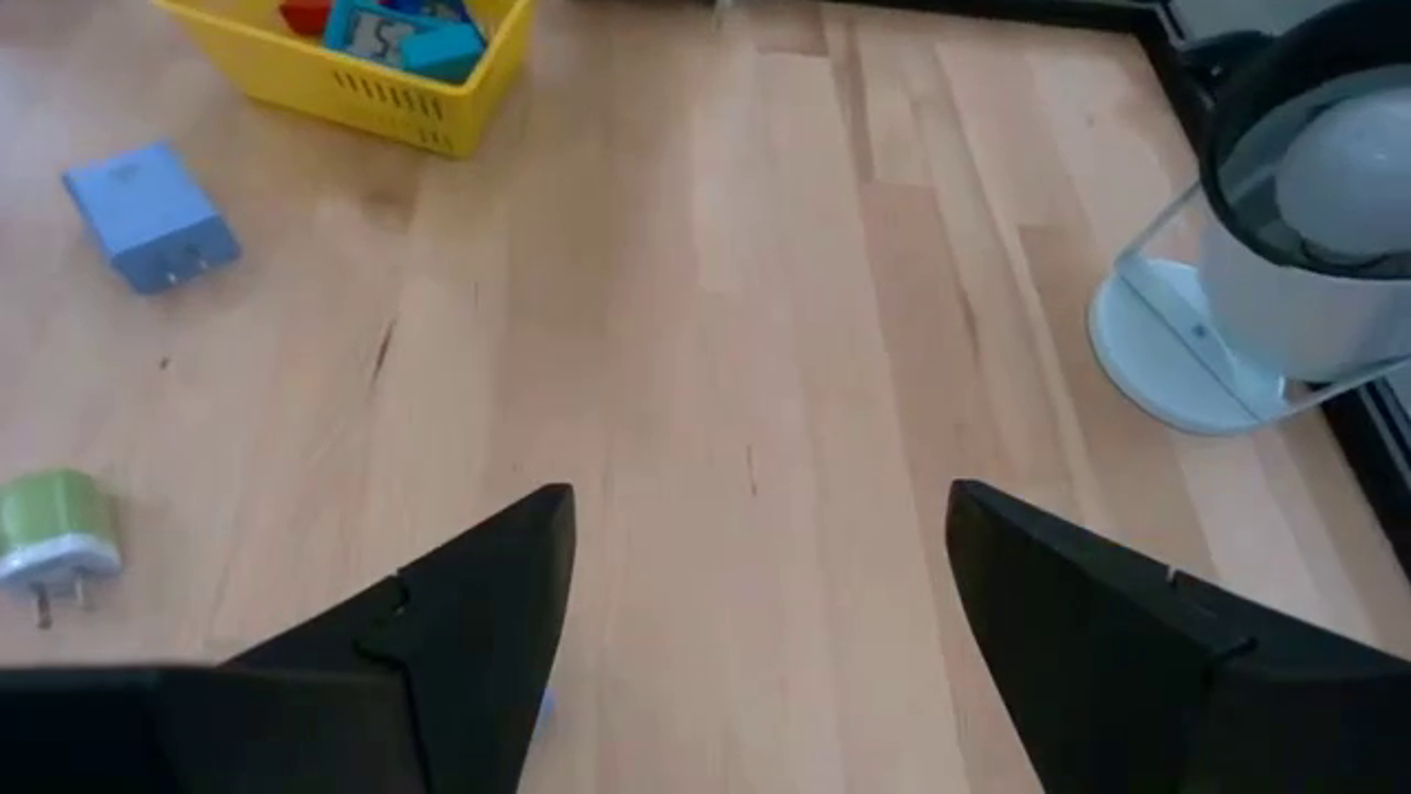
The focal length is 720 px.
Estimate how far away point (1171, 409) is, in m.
0.355
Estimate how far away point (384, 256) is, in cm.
34.1
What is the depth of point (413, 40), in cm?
33.3
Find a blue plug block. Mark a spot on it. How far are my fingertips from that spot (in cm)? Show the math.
Where the fingertips would meet: at (772, 516), depth: about 10.9 cm
Blue plug block: at (159, 230), depth: about 29.9 cm
Ahead = object depth - fingertip depth = 29.9 - 10.9 = 19.0 cm
Right of the fingertips: about -24.1 cm
Down from the fingertips: about -8.8 cm
Total distance = sqrt(ahead^2 + right^2 + down^2) = sqrt(19.0^2 + (-24.1)^2 + (-8.8)^2) = 31.9 cm
